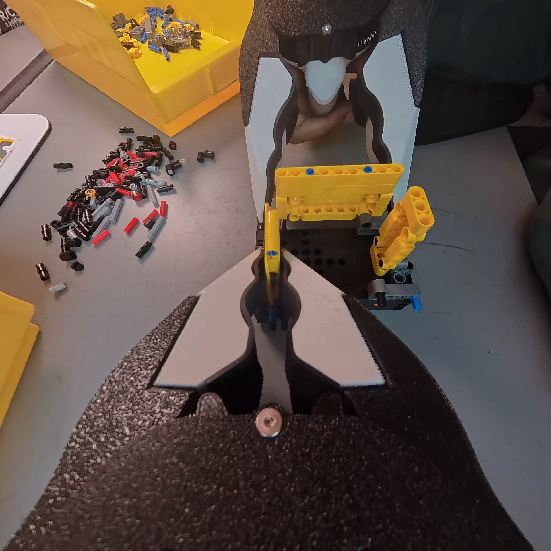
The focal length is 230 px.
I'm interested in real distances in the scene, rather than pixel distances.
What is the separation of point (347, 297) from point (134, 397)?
0.079 metres

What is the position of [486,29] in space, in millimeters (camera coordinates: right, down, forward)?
(176, -205, 192)

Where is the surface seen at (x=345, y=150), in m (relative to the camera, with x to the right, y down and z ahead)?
(0.073, -0.130, 0.240)

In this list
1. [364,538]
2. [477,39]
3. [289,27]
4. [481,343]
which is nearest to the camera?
[364,538]

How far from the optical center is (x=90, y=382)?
0.509 ft

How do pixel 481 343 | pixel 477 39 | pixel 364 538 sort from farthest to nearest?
1. pixel 477 39
2. pixel 481 343
3. pixel 364 538

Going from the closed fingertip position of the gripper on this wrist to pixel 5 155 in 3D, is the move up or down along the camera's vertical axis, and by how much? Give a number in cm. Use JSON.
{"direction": "up", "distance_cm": 11.0}

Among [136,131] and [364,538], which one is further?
[136,131]

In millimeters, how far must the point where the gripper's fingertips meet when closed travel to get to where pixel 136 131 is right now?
241

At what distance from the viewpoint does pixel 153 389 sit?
0.205 ft

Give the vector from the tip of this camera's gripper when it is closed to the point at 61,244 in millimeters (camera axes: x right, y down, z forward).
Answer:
(-180, -12, 42)

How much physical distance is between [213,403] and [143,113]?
1.025 feet

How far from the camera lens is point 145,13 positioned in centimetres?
36.8

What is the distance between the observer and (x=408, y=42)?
0.432ft

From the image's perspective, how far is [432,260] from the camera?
0.185 m

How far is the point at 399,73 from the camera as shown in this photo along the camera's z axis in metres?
0.134

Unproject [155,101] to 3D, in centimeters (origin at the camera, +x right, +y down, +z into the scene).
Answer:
(-10.7, -15.5, 20.6)

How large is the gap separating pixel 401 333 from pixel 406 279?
0.138 feet

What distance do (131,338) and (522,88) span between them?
435mm

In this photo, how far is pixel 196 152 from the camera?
245 mm

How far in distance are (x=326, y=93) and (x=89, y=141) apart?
0.259 metres

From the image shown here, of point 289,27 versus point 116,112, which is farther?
point 116,112

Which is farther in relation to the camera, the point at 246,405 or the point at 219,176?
the point at 219,176

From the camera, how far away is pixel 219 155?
242 millimetres

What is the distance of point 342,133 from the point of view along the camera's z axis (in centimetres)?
25.0

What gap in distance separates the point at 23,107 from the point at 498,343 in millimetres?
545

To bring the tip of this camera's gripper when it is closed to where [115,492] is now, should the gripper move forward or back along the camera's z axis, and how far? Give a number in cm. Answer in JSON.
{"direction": "back", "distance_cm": 11.1}
